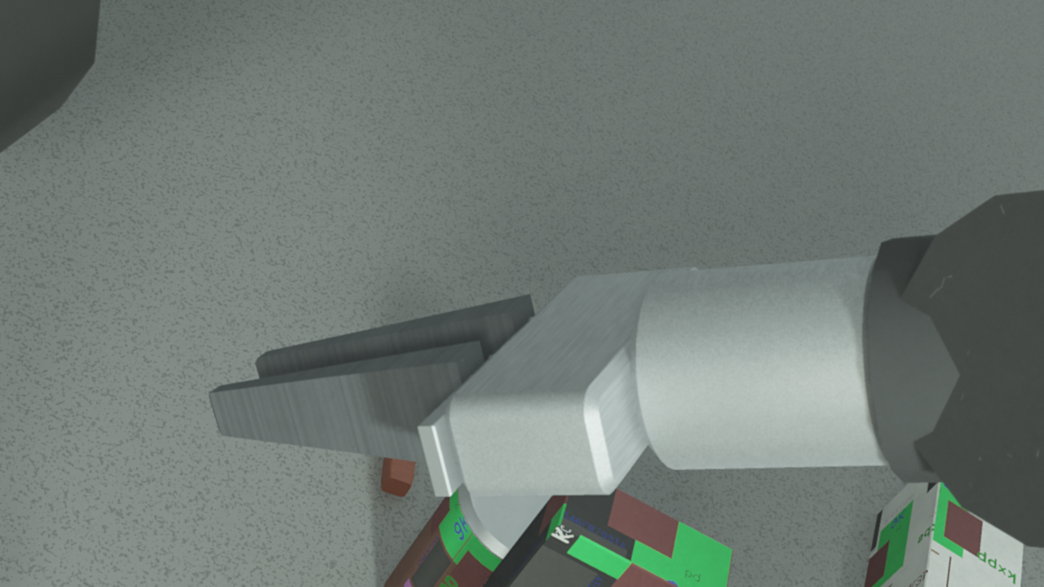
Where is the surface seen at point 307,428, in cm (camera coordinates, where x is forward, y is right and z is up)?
(54.0, -7.5, -4.7)

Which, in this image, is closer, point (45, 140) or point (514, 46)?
point (45, 140)

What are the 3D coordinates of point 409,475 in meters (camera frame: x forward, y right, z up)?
(0.879, -0.064, -0.104)

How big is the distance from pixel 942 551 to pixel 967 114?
747 mm

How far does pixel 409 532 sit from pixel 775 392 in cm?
45.1

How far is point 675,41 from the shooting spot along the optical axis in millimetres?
1406

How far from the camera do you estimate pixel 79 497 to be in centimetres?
78.8

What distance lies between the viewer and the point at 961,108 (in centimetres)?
158.5

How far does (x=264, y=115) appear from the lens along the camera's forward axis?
1.066 metres

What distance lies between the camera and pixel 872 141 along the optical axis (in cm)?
144.7

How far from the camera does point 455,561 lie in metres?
0.761

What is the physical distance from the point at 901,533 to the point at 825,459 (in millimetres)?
572

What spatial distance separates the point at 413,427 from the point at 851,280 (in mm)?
154

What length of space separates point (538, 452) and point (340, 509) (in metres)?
0.418

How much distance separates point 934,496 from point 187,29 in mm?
601

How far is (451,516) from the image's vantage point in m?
0.762

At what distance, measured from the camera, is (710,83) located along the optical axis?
1.382 meters

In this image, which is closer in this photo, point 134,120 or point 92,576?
point 92,576

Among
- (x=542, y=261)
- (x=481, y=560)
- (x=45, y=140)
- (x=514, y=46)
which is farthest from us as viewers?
(x=514, y=46)

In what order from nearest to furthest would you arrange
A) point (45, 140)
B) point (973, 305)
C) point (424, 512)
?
1. point (973, 305)
2. point (424, 512)
3. point (45, 140)

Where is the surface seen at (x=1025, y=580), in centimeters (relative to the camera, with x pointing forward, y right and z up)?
(109.6, 35.7, -20.4)

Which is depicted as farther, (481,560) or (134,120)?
(134,120)

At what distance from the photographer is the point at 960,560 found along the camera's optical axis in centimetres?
95.0
